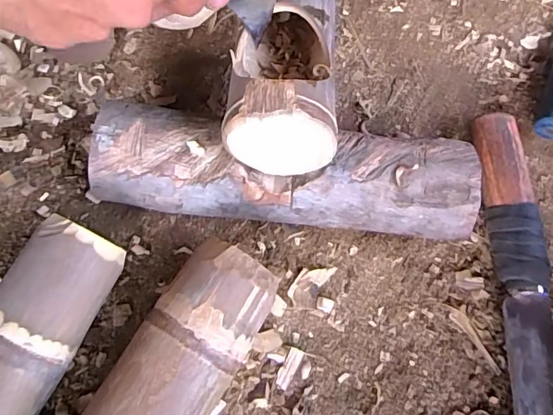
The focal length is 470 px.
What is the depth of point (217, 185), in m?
0.320
